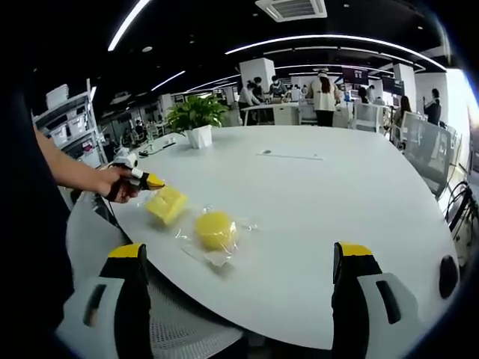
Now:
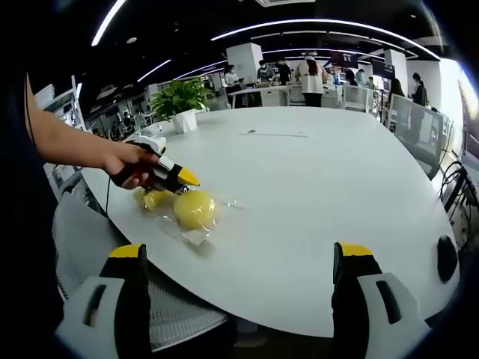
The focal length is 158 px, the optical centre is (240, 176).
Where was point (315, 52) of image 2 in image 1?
[326, 68]
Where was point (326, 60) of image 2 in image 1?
[337, 76]
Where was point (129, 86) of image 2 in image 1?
[142, 94]
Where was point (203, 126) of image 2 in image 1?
[218, 142]
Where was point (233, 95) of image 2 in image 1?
[245, 110]
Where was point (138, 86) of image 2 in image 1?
[152, 95]
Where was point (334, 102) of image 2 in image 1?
[345, 120]
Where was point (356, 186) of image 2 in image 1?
[367, 211]
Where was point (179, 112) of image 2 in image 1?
[195, 127]
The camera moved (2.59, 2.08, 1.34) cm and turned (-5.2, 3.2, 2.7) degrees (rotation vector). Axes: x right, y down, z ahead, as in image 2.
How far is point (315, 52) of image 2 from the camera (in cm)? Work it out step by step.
Same point in image 1: (326, 68)
Lens distortion: too large to triangulate
Depth: about 469.7 cm
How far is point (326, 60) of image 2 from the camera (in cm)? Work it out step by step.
Same point in image 1: (337, 76)
Lens distortion: too large to triangulate
Depth: about 470.8 cm
